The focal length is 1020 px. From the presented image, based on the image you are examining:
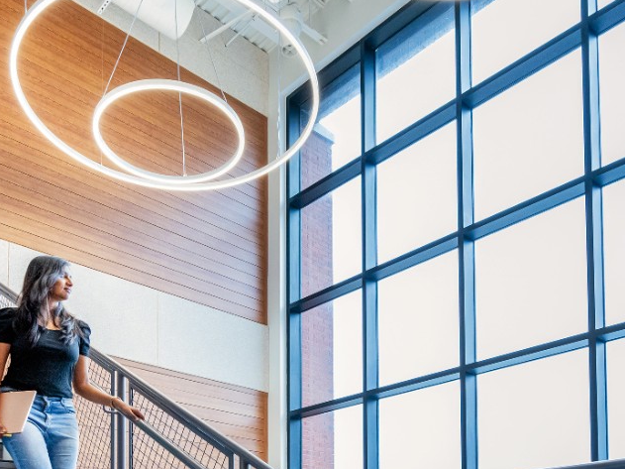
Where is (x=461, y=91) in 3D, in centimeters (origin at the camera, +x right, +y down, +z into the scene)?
(136, -131, 954)

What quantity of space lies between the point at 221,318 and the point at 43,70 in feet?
10.3

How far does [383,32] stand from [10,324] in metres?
7.07

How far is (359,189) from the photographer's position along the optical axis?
1082 centimetres

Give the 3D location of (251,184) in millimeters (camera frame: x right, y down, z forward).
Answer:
(-695, -555, 11474)

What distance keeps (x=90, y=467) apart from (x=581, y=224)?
14.4ft

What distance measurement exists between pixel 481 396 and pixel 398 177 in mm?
2443

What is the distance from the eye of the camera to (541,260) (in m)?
8.64

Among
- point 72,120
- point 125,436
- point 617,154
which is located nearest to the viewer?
point 125,436

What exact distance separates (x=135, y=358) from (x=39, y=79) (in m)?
2.75

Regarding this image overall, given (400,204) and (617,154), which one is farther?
(400,204)

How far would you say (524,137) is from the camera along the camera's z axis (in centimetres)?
897

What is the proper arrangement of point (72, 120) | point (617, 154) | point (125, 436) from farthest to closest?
point (72, 120) > point (617, 154) > point (125, 436)

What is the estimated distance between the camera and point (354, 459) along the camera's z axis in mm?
10168

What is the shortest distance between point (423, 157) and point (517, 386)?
2537mm

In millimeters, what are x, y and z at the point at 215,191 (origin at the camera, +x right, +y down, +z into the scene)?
(-1050, -458, 10974)

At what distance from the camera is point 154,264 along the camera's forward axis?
10.1m

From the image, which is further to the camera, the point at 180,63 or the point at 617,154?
the point at 180,63

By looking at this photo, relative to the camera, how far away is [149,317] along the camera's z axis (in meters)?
9.88

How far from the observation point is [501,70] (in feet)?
30.1

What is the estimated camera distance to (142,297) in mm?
9856

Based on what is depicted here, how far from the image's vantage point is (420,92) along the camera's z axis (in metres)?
10.2

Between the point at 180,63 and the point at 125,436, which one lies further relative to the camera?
the point at 180,63
